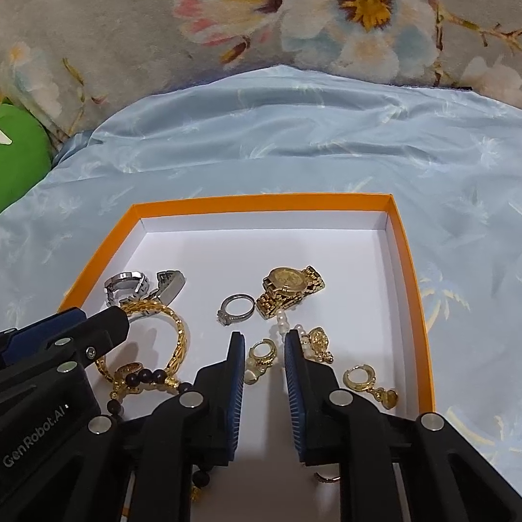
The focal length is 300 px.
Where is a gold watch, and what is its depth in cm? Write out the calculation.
Location: (287, 286)
Endpoints: (256, 302), (314, 270)
Apparent span = sqrt((314 - 256)^2 + (302 - 270)^2) = 66 px
True span: about 4.0 cm
Distance = focal length * true span / apparent span = 300 * 4.0 / 66 = 18.2 cm
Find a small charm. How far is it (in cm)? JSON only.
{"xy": [387, 396], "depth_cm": 12.7}
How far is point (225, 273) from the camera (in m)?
0.205
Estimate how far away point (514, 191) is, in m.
0.208
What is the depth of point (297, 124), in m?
0.309
